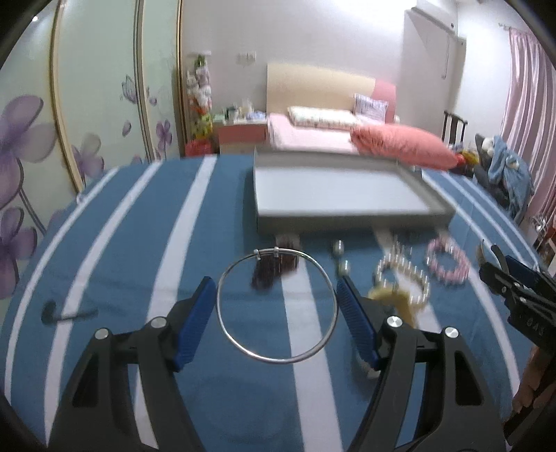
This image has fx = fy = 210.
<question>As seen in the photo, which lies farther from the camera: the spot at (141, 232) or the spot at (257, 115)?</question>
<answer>Comparing the spot at (141, 232) with the spot at (257, 115), the object at greater depth is the spot at (257, 115).</answer>
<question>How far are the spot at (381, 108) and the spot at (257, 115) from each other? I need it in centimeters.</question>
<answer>The distance separating the spot at (381, 108) and the spot at (257, 115) is roughly 129.0 cm.</answer>
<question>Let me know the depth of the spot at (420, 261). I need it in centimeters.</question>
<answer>The distance between the lens and the spot at (420, 261) is 22.3 cm.</answer>
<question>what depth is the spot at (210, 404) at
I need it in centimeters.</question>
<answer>The camera sees the spot at (210, 404) at a depth of 11.1 cm.</answer>
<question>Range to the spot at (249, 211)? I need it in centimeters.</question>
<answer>The picture puts the spot at (249, 211) at a depth of 28.2 cm.</answer>
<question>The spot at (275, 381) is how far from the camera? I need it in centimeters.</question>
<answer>Measured from the camera, the spot at (275, 381) is 13.0 cm away.</answer>
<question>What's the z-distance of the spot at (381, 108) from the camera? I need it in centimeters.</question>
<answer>In this image, the depth of the spot at (381, 108) is roughly 179.5 cm.</answer>
